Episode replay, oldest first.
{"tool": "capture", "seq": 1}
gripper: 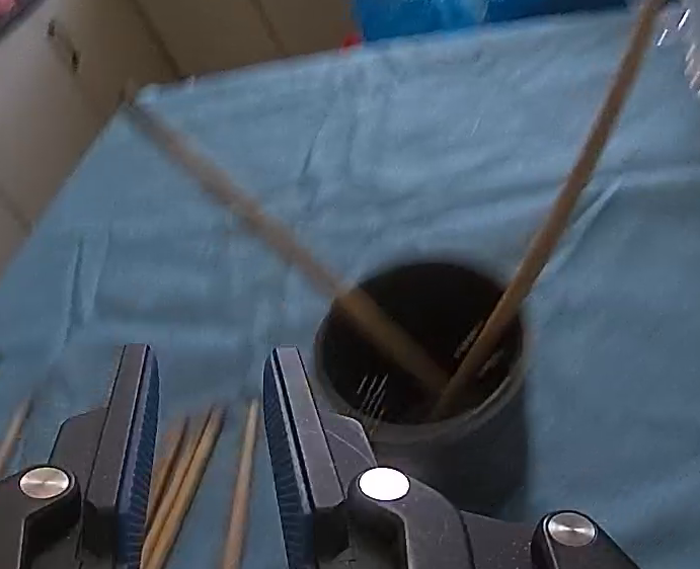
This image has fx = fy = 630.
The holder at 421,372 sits 254 mm from the camera.
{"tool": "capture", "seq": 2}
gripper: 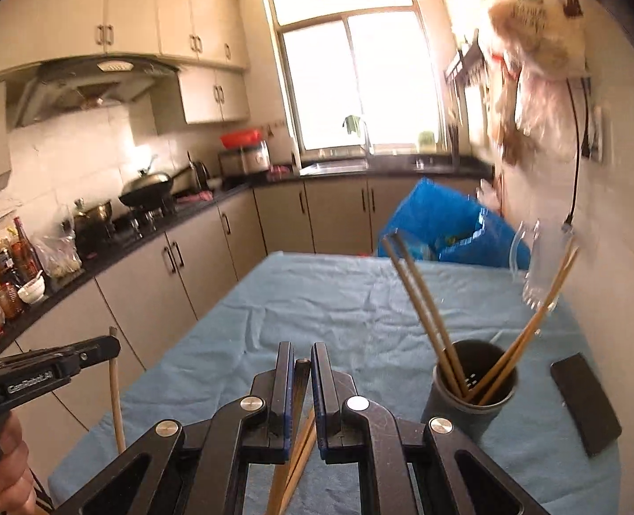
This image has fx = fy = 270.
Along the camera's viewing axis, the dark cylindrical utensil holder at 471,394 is 203 mm out.
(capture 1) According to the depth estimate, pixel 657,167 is 366 mm from the camera.
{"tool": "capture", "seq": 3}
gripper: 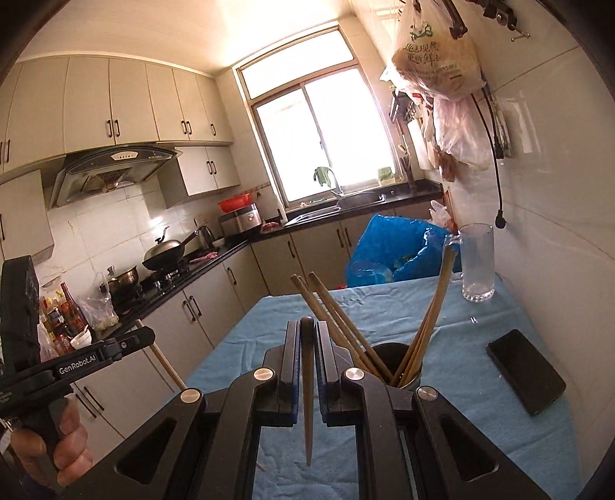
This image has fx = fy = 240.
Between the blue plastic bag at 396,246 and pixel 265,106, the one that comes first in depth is the blue plastic bag at 396,246.
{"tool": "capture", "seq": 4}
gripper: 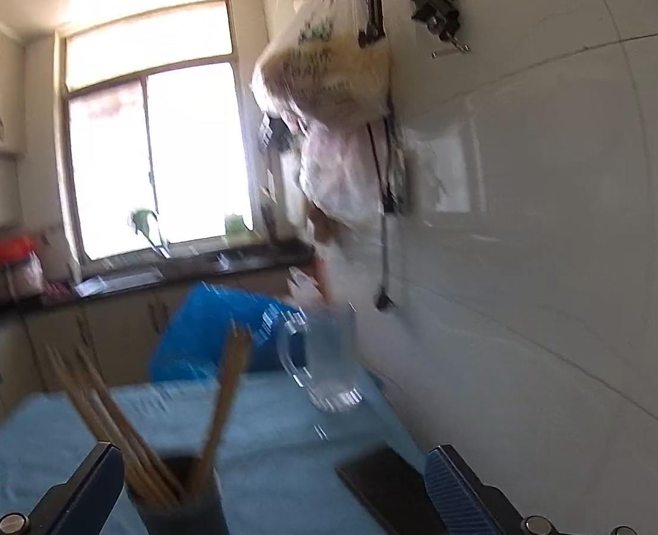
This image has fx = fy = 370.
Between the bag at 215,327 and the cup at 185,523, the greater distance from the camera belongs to the bag.
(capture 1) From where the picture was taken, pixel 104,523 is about 74 mm away.
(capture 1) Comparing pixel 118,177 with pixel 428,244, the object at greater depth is pixel 118,177.
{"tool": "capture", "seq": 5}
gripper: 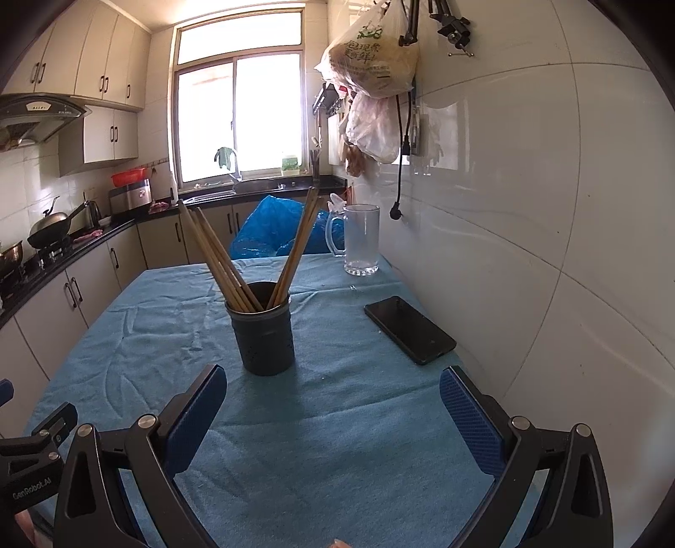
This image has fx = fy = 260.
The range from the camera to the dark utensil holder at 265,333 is 289 mm.
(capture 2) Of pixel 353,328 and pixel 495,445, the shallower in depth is pixel 495,445.
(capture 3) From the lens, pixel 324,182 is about 1804 mm away.
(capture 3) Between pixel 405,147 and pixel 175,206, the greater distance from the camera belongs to pixel 175,206.
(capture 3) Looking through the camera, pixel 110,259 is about 1183 mm away.
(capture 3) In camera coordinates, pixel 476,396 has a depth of 222 mm.
